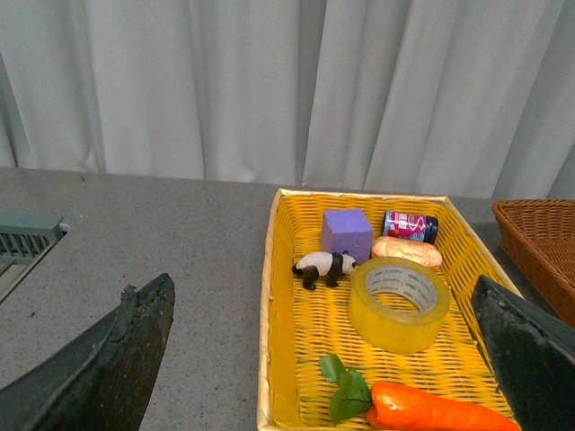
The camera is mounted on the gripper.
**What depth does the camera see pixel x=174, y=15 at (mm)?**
About 569 mm.

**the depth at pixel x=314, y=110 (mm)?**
About 621 mm.

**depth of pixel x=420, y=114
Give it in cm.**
About 63.1 cm.

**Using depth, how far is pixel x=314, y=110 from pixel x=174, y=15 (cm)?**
About 27.0 cm.

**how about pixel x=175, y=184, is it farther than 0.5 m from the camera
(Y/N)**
Y.

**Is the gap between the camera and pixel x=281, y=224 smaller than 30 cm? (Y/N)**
N.

